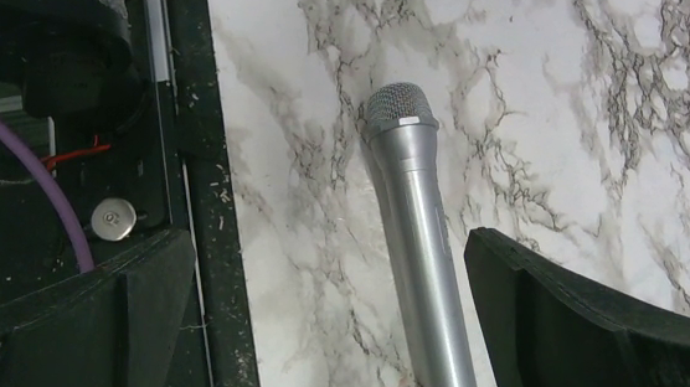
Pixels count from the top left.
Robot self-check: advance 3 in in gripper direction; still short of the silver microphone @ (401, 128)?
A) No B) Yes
B)
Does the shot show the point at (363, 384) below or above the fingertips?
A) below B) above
A)
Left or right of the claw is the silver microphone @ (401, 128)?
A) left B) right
B)
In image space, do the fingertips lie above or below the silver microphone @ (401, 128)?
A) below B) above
A)
